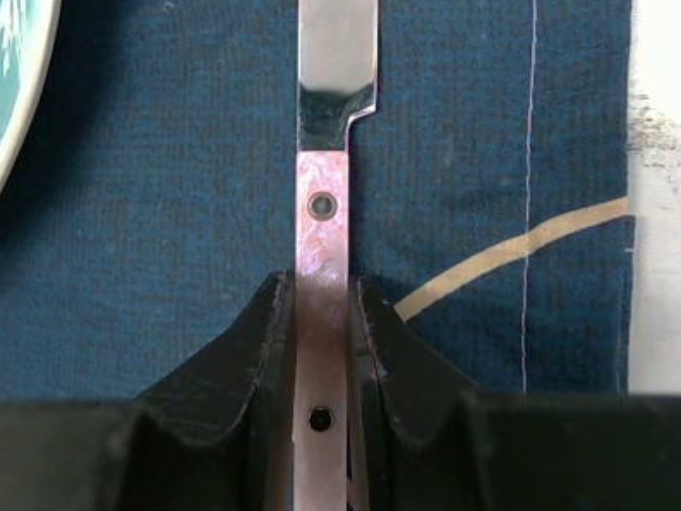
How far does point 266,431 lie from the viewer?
87 millimetres

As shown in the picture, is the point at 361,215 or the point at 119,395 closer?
the point at 361,215

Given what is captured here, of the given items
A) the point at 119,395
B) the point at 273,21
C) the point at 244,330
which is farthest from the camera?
the point at 119,395

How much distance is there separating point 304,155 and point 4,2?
0.300 feet

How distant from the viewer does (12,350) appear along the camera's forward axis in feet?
0.614

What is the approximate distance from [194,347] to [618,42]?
11.5 centimetres

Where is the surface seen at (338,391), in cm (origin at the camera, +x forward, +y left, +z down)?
(14.8, 0.0, 2.9)

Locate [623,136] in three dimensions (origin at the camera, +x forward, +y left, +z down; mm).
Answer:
(128, -54, -23)

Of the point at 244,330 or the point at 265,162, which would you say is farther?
the point at 265,162

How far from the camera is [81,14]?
6.82 inches

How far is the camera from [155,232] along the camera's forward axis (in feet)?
0.550

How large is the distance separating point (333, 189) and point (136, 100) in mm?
60

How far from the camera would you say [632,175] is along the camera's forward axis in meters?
0.132

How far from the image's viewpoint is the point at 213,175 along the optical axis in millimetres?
161

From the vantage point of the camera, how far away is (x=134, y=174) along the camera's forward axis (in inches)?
6.67

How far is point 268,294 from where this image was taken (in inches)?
5.13

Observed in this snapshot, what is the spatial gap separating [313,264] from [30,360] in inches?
3.59
